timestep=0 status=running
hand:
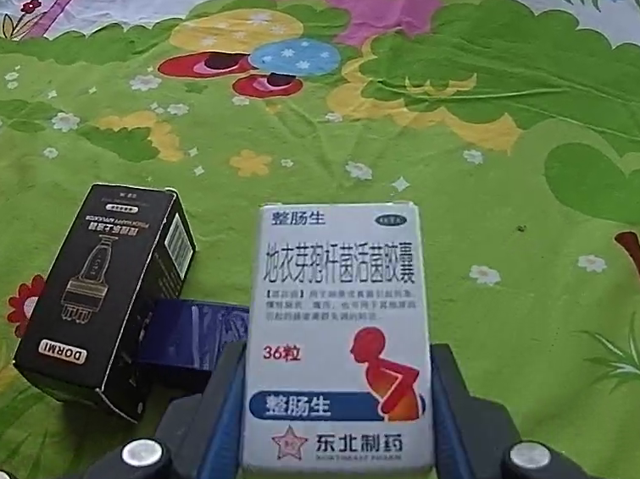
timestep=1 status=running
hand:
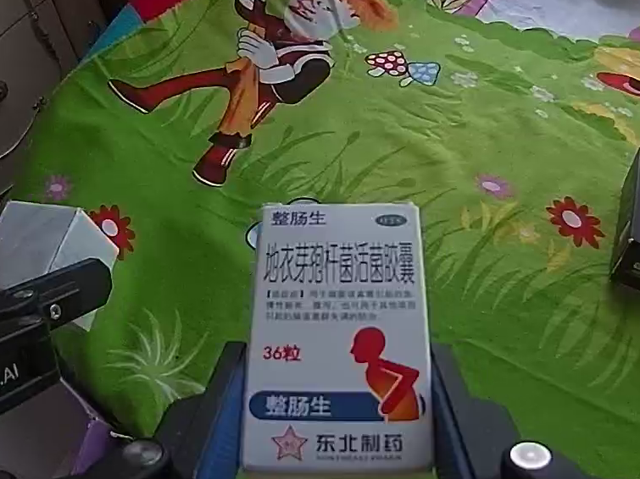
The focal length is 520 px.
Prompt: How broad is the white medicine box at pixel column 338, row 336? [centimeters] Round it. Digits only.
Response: 4

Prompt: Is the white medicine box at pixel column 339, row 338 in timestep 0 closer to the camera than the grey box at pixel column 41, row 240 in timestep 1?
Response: yes

